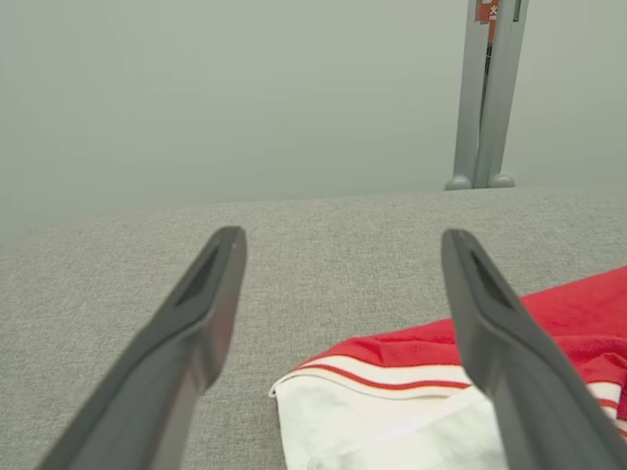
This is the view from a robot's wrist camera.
(1) the surface at x=373, y=382 vs the surface at x=128, y=162, which is further away
Solution: The surface at x=128, y=162.
(2) dist the surface at x=33, y=292 to the surface at x=221, y=195? No need to be exact. Write numbers in words.
Solution: Four hundred thirty-one millimetres.
(3) How distant is the surface at x=298, y=354 from the surface at x=128, y=162? No need to be exact. Write numbers in words.
Solution: Five hundred sixty-nine millimetres.
(4) Distance, the surface at x=314, y=1 to the surface at x=373, y=382? No need to be exact. Write numbers in words.
Solution: Five hundred thirty-six millimetres.
(5) Between the surface at x=314, y=1 and the surface at x=33, y=292, what's closest to the camera?
Solution: The surface at x=33, y=292.
(6) From where the camera is, is the surface at x=298, y=354 the more distant one compared to the surface at x=164, y=245?
Solution: No.
(7) Are the camera and the surface at x=221, y=195 separated by more than 2000 millimetres?
Solution: No.
